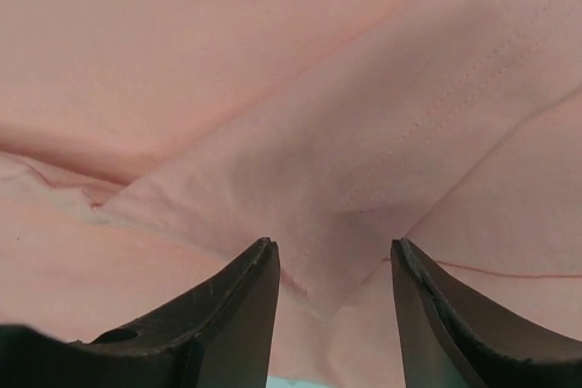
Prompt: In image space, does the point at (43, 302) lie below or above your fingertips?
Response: below

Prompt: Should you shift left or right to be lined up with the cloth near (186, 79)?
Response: left

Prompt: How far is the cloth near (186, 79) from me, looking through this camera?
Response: 18cm

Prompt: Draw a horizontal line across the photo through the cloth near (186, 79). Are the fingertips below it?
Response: yes

